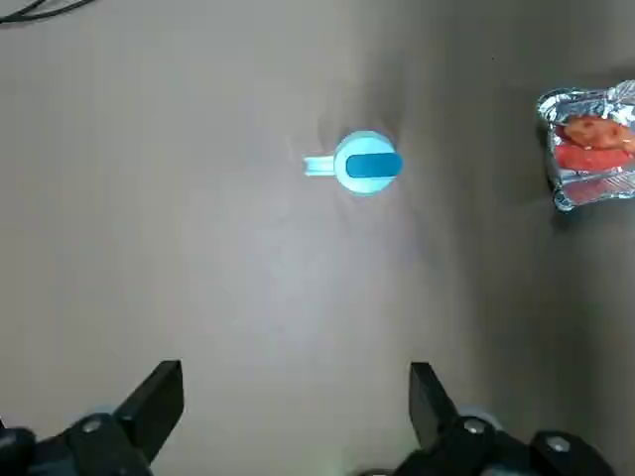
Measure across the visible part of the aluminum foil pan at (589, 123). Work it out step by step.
Actual size ≈ 15.2 cm
Edge pixels: (585, 89), (599, 200)
Size in the image = √((599 − 585)² + (200 − 89)²) = 112 px
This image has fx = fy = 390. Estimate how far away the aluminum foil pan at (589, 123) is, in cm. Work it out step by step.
Depth = focal length × actual size ÷ size in the image = 390 × 15.2 ÷ 112 = 52.9 cm
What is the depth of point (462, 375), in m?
0.625
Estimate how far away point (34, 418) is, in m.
0.722
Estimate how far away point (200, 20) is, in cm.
52.7
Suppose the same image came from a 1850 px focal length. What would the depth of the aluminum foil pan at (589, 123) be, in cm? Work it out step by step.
Depth = focal length × actual size ÷ size in the image = 1850 × 15.2 ÷ 112 = 251.1 cm
